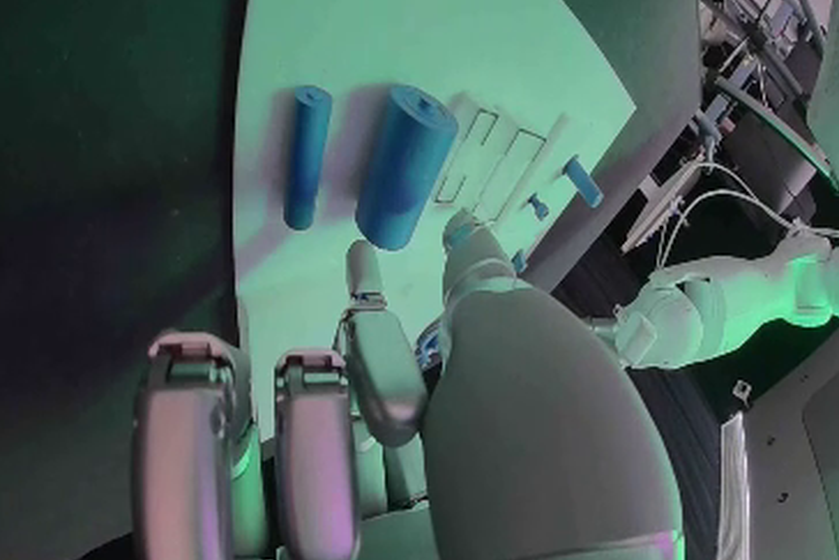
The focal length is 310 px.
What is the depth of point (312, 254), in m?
0.169
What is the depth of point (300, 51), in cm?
8.9
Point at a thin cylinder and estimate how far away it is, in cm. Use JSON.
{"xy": [307, 153], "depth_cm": 10.5}
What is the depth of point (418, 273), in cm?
26.6
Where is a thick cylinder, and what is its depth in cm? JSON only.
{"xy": [406, 167], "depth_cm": 12.3}
